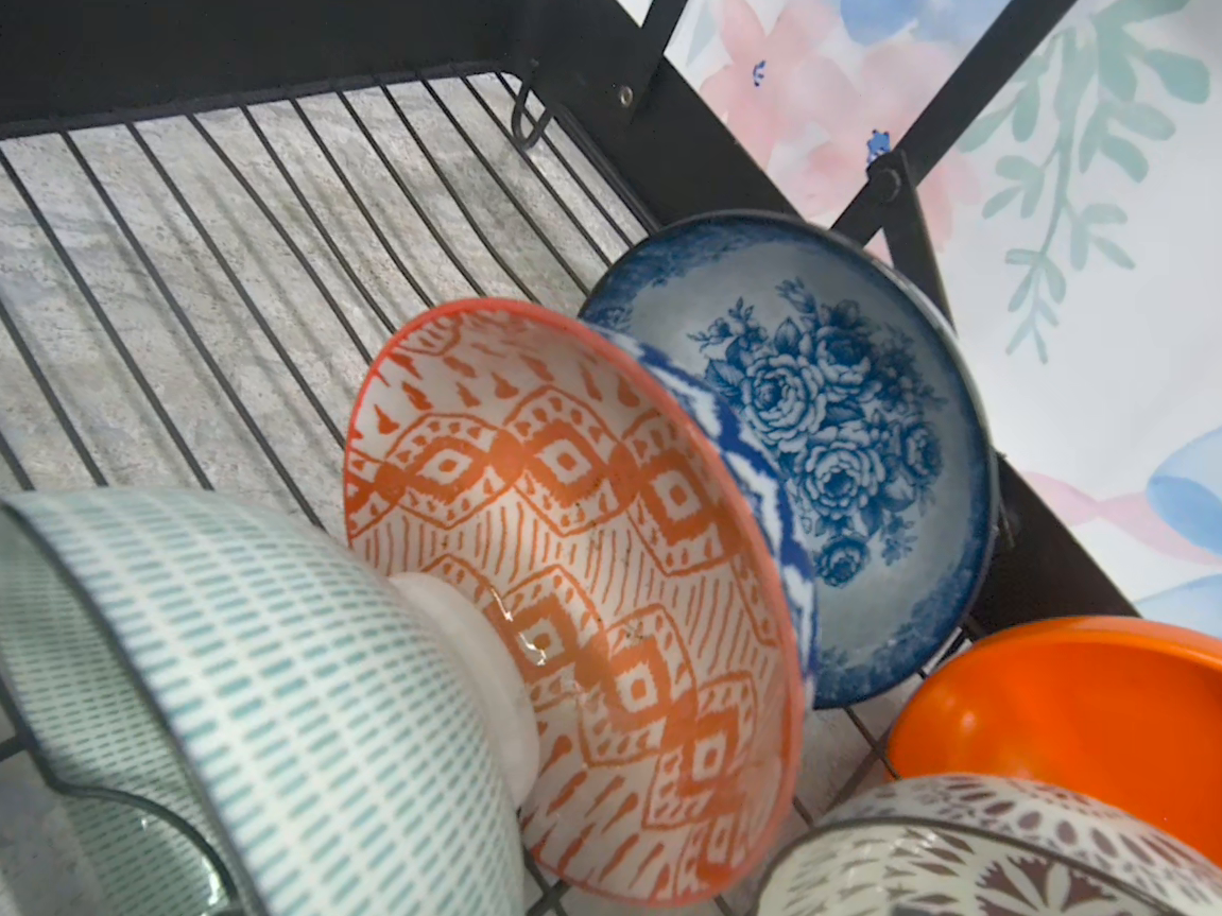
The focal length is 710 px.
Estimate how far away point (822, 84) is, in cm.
31.7
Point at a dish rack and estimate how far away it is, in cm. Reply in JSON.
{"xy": [49, 190], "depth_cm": 21.8}
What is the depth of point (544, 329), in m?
0.12
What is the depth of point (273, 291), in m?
0.23
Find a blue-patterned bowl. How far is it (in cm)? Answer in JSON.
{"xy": [799, 332], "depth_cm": 19.6}
